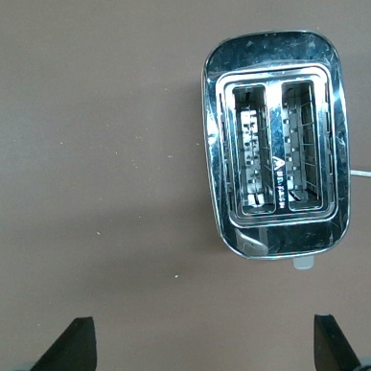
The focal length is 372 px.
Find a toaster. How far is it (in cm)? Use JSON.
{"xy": [277, 143], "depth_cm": 40.2}
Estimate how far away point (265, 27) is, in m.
0.56
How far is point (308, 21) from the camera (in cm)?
55.5
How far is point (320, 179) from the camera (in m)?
0.42
